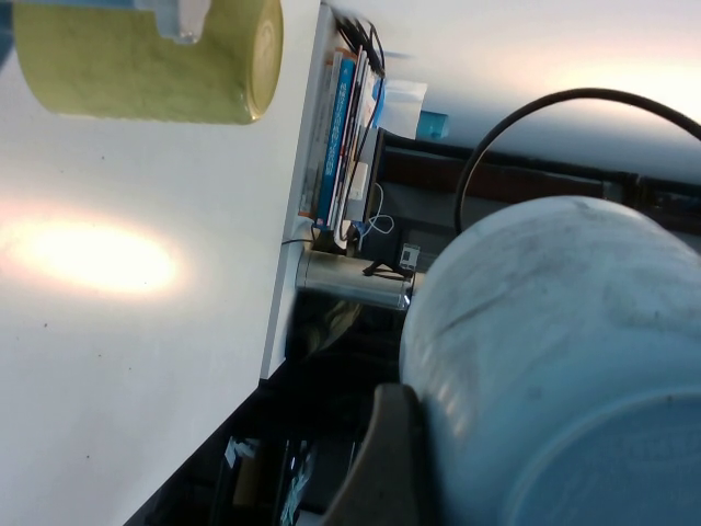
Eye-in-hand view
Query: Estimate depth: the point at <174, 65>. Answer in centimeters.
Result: About 23.9 cm.
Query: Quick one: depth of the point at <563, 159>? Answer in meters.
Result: The camera is 2.358 m from the point at <563, 159>.
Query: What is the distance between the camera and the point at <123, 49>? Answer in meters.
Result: I'd say 0.238 m.
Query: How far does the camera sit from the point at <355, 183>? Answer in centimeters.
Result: Roughly 113.2 cm.
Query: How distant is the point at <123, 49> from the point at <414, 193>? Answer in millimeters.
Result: 2603 mm
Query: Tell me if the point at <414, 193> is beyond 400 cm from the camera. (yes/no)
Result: No.
